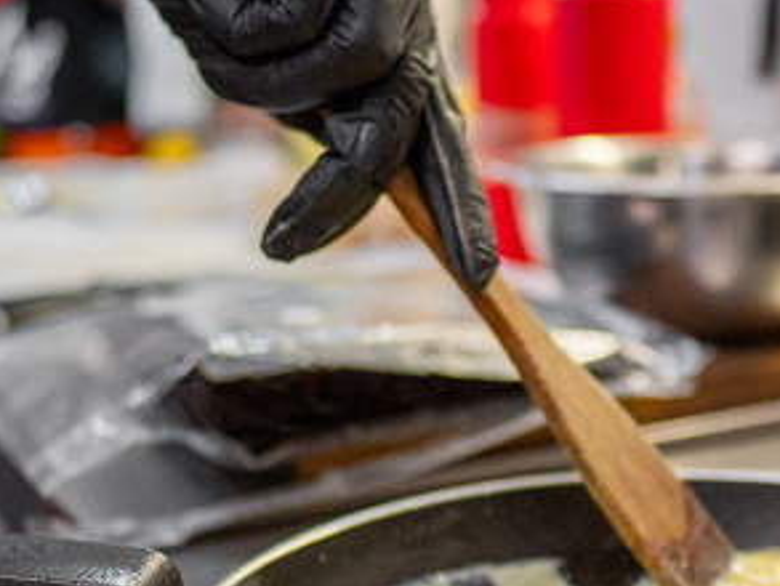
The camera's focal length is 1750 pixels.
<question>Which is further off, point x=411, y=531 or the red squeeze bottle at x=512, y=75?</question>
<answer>red squeeze bottle at x=512, y=75</answer>
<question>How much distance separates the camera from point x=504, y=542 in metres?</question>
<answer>0.565</answer>
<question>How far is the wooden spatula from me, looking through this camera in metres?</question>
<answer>0.530</answer>
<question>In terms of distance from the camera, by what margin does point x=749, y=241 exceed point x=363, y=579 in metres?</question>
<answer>0.192</answer>
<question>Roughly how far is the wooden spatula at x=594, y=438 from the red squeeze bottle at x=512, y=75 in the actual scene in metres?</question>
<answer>0.453</answer>
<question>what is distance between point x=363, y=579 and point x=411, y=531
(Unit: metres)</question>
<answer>0.022</answer>
